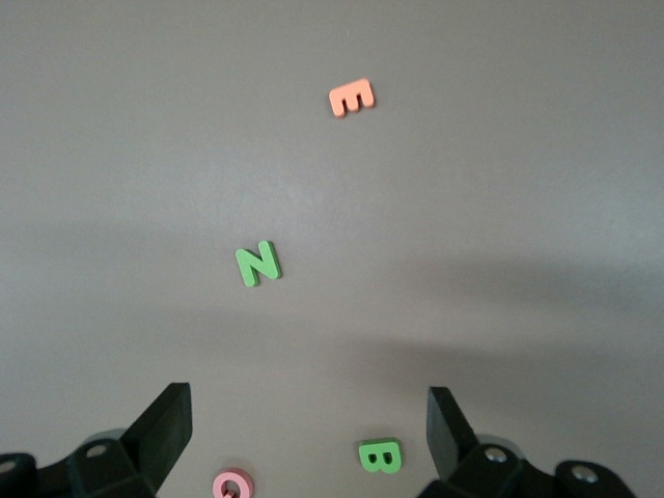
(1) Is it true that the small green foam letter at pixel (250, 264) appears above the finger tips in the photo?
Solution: yes
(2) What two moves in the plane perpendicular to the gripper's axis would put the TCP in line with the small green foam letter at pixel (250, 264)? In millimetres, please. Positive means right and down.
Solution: [-58, -40]
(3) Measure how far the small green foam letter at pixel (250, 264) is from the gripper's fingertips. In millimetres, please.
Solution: 176
